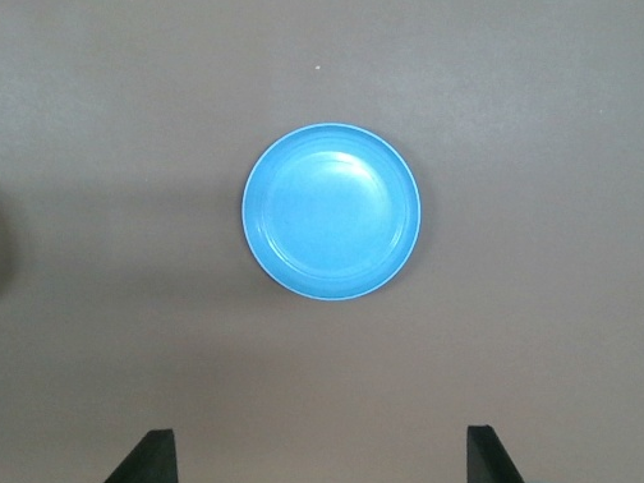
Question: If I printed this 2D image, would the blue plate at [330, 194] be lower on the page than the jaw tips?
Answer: No.

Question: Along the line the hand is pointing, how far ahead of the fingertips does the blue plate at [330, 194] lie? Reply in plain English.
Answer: The fingertips would come level with the blue plate after a forward move of 406 millimetres.

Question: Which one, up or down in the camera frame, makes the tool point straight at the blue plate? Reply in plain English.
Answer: To face the blue plate head-on, the arm should shift in its camera frame up.

